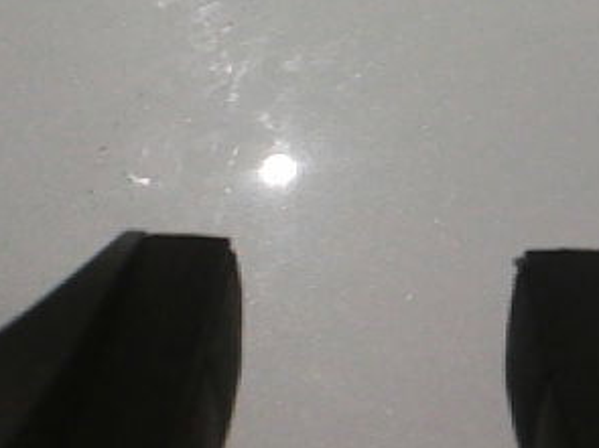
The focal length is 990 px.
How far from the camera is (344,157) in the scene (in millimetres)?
413

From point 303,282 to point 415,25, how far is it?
0.438 ft

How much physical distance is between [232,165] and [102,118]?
61 millimetres

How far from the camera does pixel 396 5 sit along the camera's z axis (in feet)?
1.469

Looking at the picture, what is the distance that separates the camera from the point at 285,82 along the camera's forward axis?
0.432m

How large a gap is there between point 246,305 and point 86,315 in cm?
28.7

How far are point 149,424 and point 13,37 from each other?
39.2cm

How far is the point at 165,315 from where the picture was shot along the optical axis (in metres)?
0.105

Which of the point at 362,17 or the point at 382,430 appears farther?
the point at 362,17

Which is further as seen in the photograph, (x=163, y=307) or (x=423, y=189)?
(x=423, y=189)

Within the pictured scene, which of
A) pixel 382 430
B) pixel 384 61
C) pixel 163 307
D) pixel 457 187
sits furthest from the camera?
pixel 384 61

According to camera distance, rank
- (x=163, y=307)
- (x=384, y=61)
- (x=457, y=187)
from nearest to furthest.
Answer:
(x=163, y=307)
(x=457, y=187)
(x=384, y=61)

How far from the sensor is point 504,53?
1.417 feet

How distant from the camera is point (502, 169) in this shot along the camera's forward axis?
0.406m

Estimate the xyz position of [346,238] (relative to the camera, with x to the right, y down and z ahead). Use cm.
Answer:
(1.8, 0.6, 39.6)

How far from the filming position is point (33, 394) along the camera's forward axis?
87mm

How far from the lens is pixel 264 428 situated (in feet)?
1.200

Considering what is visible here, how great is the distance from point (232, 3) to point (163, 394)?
1.241ft

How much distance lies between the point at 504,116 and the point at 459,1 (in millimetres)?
66

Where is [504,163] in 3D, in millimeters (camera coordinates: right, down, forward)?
(85, -25, 407)

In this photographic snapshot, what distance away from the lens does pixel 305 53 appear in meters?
0.438

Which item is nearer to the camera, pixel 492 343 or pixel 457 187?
pixel 492 343

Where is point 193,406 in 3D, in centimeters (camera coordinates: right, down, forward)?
(-0.9, 1.6, 9.3)
